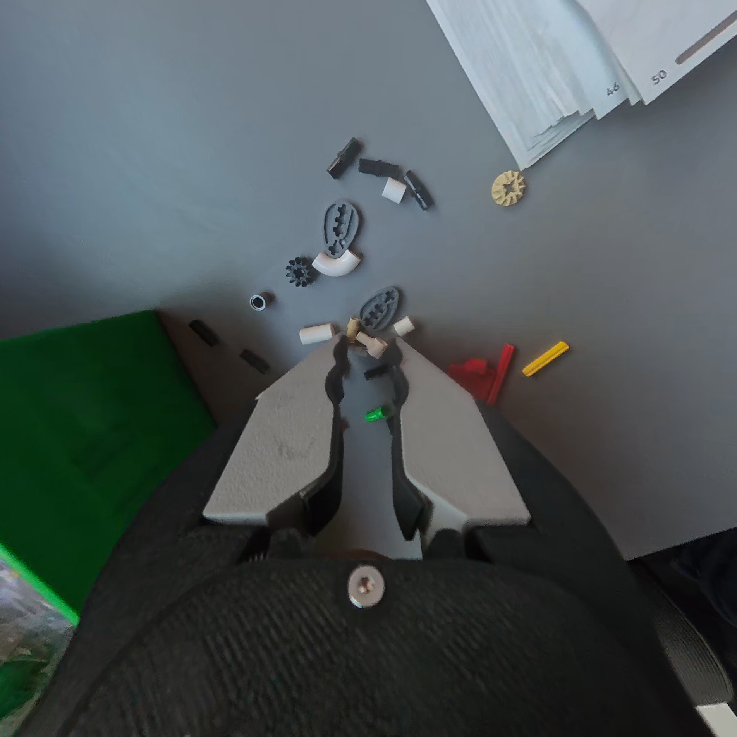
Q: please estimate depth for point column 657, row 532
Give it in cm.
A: 20.3 cm from the camera.
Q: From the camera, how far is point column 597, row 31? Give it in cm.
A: Roughly 9.8 cm.
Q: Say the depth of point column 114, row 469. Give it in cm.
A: 11.1 cm from the camera.
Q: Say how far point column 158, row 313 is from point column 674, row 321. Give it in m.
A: Roughly 0.252 m in a straight line.
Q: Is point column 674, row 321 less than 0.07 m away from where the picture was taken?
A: No
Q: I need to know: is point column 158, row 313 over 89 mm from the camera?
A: Yes
